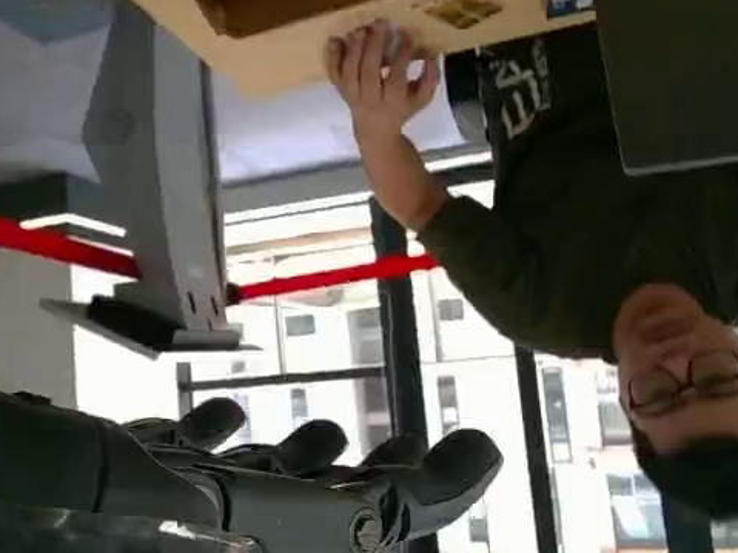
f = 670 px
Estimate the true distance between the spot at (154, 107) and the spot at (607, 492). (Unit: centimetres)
Roughly 262.4cm.

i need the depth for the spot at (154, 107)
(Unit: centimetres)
Roughly 141.7cm.

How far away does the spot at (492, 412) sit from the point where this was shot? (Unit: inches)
Roughly 128.2in.

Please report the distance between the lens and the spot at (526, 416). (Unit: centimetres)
Roughly 320.8cm.

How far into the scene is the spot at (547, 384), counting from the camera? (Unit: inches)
Roughly 126.3in.

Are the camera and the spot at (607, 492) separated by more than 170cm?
Yes.

